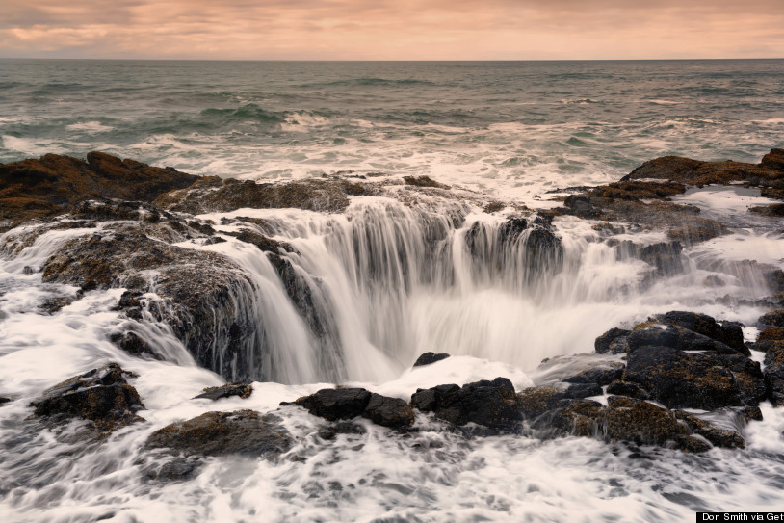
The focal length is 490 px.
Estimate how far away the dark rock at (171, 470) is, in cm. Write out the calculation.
Edge pixels: (148, 470), (199, 467)
Physical size ≈ 36.8 cm
Apparent size = √((199 - 148)² + (470 - 467)²) = 51 px
Depth = focal length × physical size / apparent size = 490 × 36.8 / 51 = 353.6 cm
